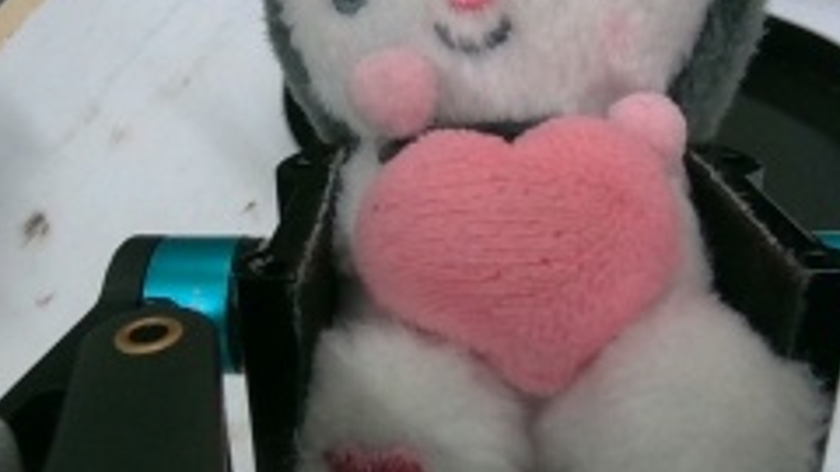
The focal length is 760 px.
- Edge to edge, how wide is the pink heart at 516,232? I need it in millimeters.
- about 28 millimeters
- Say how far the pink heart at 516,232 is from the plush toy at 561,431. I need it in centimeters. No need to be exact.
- about 2 centimeters
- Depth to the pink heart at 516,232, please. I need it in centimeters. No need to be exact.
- about 7 centimeters
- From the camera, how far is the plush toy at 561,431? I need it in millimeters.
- about 72 millimeters
